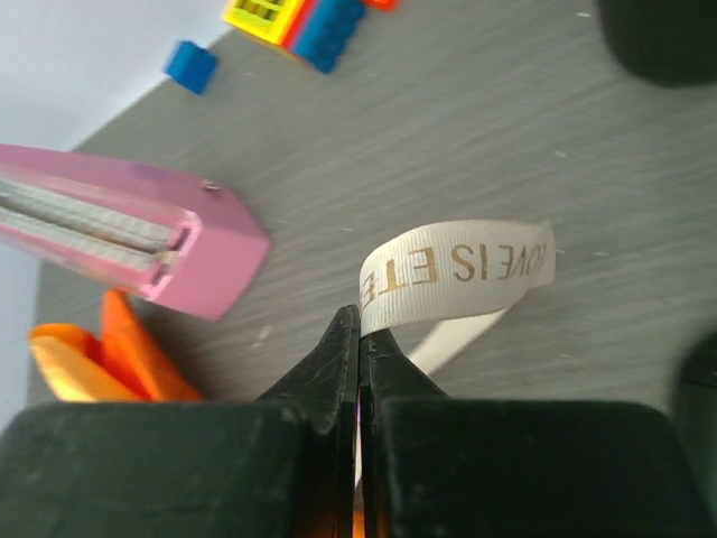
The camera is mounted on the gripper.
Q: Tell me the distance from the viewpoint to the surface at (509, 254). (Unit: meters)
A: The camera is 0.128 meters from the surface at (509, 254).
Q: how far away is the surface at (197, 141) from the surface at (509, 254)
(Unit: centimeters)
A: Estimated: 44.6 centimeters.
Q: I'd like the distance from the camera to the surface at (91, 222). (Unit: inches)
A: It's roughly 13.0 inches from the lens.
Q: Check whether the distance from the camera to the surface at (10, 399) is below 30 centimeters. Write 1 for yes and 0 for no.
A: 0
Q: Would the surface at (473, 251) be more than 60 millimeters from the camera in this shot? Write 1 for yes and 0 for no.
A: 1
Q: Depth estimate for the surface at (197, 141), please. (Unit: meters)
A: Its depth is about 0.503 meters.
